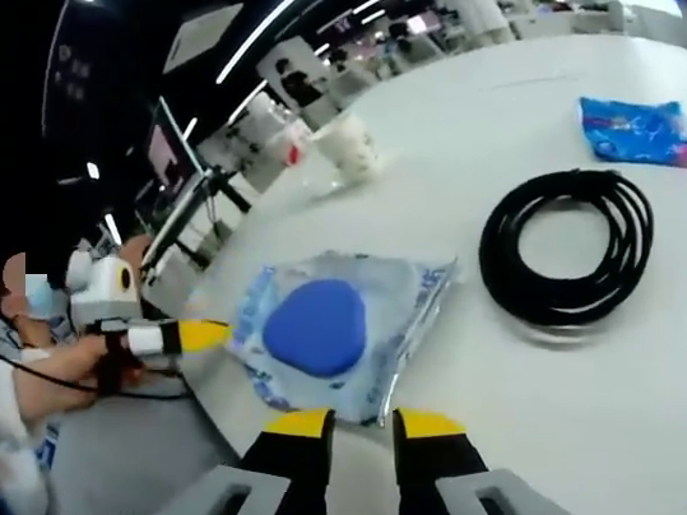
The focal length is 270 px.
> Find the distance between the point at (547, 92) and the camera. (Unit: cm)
Approx. 23.5 centimetres
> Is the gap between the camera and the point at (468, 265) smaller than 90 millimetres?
No
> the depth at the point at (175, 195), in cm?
Approx. 68.6 centimetres
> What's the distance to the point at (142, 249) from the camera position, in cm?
Approx. 50.8 centimetres
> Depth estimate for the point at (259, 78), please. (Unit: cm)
Approx. 407.5 centimetres
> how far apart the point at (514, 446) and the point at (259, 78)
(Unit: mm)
Approx. 5554 millimetres
